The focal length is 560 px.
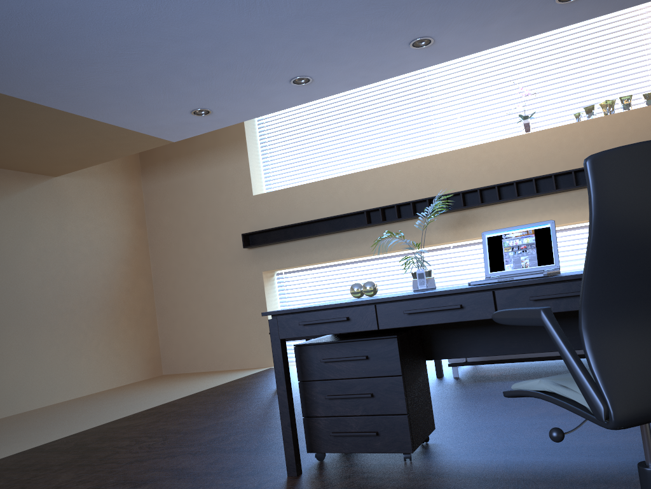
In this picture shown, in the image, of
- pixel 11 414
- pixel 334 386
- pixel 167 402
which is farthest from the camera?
pixel 11 414

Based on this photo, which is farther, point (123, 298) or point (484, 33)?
point (123, 298)

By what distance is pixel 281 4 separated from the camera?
13.2 ft

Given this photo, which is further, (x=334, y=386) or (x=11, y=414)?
(x=11, y=414)

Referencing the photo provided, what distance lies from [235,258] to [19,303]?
292 centimetres

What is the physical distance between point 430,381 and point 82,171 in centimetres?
590

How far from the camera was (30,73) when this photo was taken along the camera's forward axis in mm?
4576

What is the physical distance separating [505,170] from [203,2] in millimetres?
4301

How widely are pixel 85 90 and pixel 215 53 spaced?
132 centimetres

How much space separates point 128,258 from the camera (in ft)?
28.8

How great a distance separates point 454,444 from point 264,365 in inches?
211

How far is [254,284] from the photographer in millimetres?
8364

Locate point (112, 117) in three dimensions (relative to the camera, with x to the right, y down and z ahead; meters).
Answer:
(-2.19, -1.46, 5.79)

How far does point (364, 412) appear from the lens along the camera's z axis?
121 inches

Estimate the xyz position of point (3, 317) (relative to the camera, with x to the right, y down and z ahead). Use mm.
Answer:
(-3891, 700, 6811)

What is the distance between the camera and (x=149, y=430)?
188 inches

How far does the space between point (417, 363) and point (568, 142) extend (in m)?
4.47

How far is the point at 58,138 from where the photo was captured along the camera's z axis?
6.22m

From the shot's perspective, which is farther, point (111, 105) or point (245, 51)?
point (111, 105)

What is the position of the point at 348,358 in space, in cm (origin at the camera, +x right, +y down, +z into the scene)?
(13, 54, 307)

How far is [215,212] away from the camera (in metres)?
8.67

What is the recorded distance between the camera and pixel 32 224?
7.34m

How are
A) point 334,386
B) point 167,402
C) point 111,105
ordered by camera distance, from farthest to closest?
point 167,402
point 111,105
point 334,386
